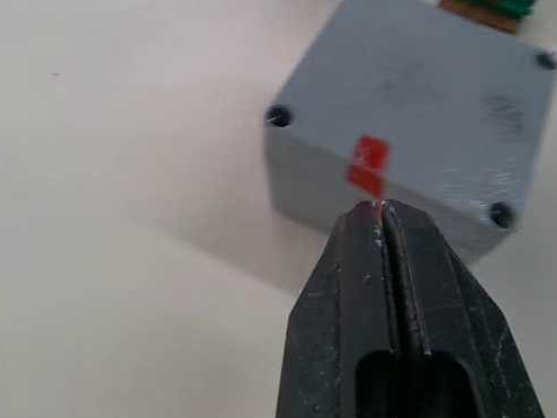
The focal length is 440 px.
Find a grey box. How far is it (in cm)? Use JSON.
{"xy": [398, 71], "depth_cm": 13.6}
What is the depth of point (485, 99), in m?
0.136
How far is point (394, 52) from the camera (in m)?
0.140
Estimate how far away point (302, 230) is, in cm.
16.4
